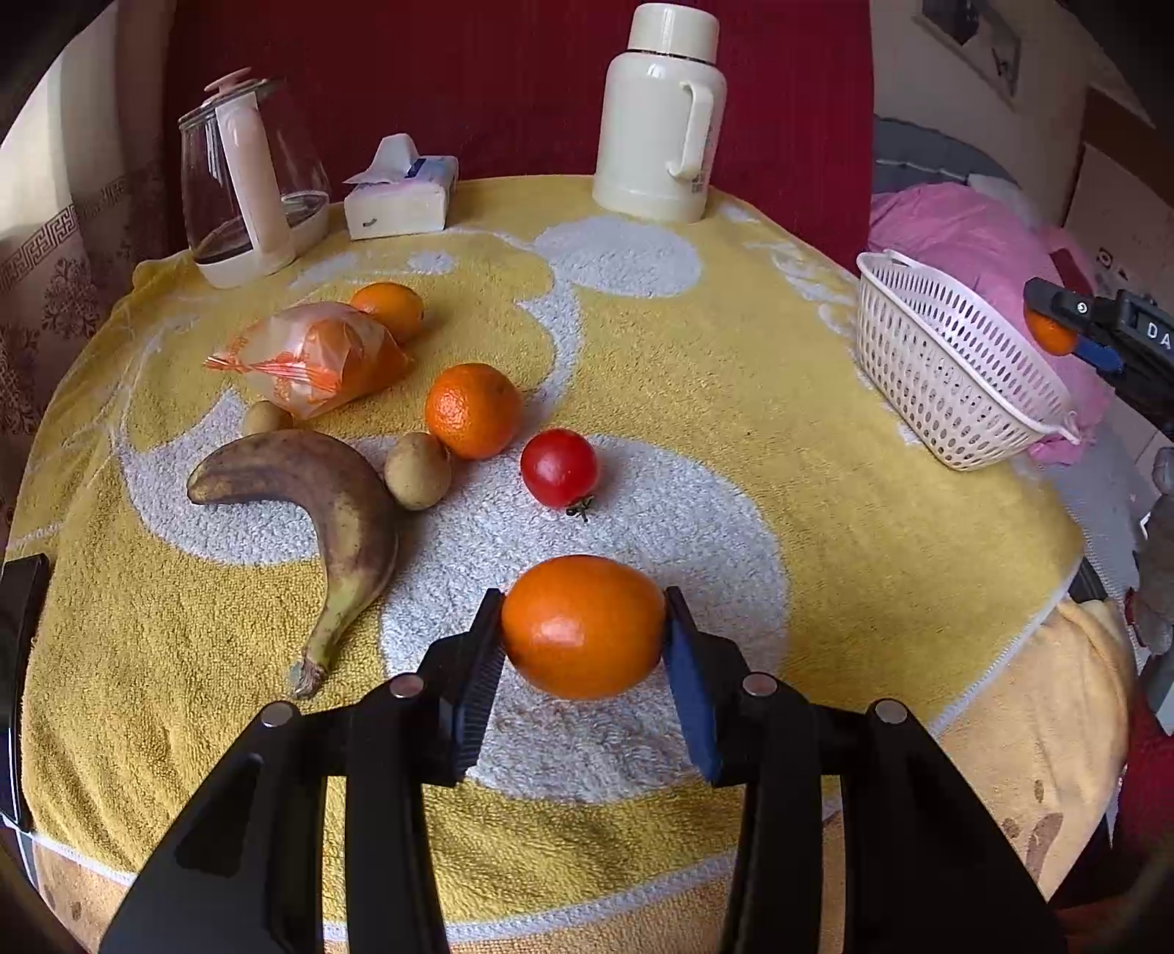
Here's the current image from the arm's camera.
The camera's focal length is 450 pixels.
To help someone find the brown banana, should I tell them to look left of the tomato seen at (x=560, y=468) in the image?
yes
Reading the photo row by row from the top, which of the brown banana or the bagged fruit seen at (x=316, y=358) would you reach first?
the bagged fruit
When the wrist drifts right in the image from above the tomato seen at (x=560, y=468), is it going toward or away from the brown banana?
away from
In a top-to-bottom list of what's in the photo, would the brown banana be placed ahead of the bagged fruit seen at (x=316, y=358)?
no
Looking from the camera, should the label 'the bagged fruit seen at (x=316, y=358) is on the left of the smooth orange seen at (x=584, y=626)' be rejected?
no
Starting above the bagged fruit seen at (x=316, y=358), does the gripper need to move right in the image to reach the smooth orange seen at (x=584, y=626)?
yes
